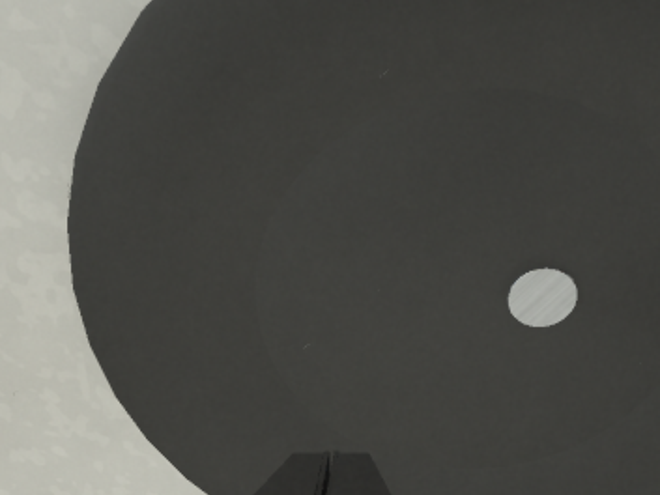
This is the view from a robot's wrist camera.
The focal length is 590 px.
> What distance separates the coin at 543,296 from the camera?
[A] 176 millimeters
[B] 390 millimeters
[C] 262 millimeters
A
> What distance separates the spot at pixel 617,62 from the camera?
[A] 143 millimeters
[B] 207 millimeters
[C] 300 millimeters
A
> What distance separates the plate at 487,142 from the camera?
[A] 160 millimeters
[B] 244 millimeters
A
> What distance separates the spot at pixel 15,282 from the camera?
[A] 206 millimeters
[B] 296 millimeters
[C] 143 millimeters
A
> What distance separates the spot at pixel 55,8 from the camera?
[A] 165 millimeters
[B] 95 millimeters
A
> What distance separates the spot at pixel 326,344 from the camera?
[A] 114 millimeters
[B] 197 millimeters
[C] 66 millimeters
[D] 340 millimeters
B
